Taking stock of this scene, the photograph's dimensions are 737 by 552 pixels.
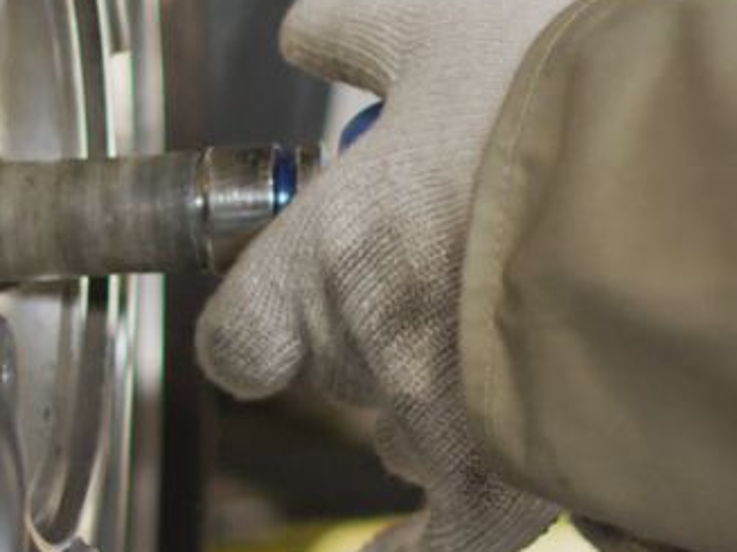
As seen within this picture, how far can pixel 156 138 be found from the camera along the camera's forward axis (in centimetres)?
75

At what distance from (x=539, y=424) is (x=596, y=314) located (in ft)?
0.12

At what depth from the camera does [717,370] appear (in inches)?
18.6

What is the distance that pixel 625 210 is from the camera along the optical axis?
0.50 m

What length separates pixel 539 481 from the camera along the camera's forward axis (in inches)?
20.3

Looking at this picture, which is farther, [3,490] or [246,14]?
[246,14]

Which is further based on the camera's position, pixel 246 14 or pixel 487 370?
pixel 246 14

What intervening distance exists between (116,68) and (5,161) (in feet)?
0.35

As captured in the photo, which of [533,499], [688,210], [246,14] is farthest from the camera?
[246,14]

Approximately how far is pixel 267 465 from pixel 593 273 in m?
0.69

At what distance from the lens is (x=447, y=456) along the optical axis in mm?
580

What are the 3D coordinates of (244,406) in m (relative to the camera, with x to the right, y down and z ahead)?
(-0.07, 0.08, 1.16)

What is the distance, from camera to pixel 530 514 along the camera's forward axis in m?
0.59

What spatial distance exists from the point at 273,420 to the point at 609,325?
71cm

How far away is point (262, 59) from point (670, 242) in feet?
1.49

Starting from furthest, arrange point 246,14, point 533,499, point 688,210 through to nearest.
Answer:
point 246,14, point 533,499, point 688,210

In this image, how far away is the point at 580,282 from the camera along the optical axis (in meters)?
0.50

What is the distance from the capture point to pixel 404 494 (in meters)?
1.14

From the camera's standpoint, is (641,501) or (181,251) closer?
(641,501)

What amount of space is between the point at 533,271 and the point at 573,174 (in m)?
0.03

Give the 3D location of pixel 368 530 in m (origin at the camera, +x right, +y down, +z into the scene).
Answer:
(0.00, 0.17, 1.24)

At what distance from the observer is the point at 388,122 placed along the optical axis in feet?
1.84

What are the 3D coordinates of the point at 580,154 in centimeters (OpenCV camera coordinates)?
(6, -3, 51)
